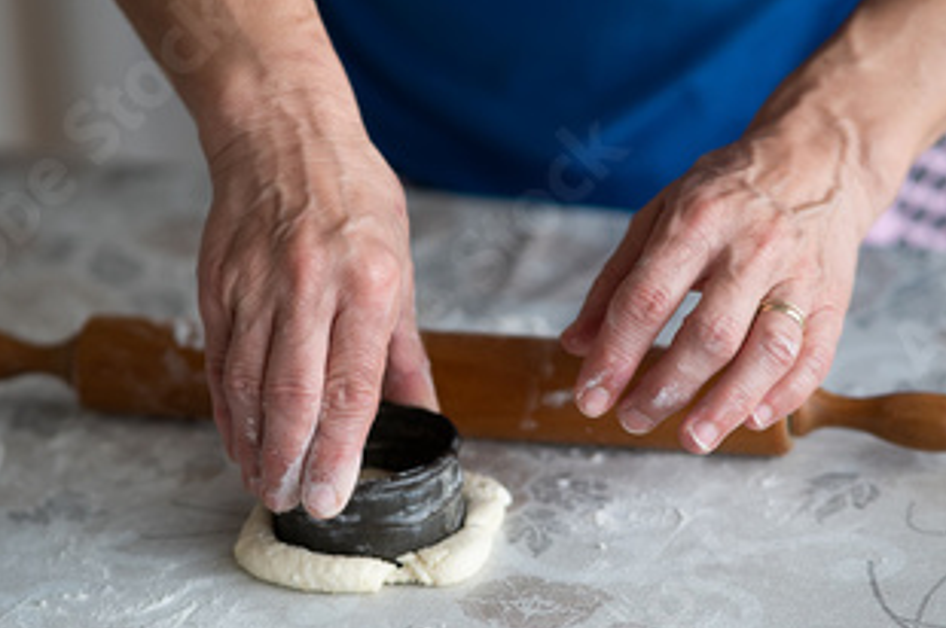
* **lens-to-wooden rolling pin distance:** 100.9 cm
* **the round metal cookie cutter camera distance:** 92.6 cm
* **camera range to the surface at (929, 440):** 97.4 cm
